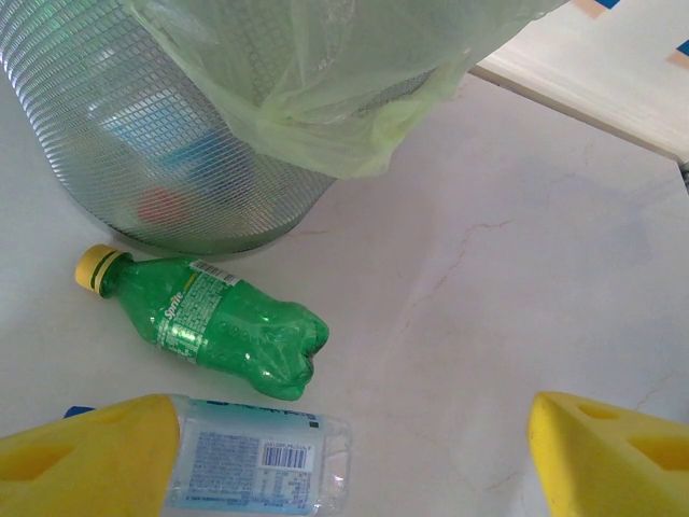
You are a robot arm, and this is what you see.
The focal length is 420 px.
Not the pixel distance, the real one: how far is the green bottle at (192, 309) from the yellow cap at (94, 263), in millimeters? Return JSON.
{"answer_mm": 73}
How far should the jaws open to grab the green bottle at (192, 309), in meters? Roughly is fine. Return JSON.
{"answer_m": 0.06}
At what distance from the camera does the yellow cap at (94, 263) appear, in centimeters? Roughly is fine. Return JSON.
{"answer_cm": 26}
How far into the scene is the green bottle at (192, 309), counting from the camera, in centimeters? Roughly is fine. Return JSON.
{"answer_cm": 25}
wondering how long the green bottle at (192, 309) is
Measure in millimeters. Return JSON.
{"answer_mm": 158}
